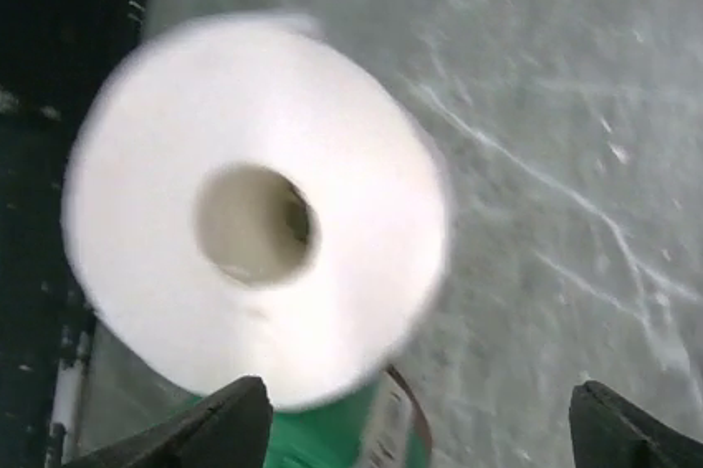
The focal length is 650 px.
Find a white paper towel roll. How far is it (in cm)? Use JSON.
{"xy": [257, 205], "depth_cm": 20.8}
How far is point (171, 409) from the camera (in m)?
0.31
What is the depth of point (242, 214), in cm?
20.3
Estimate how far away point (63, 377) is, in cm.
30.4
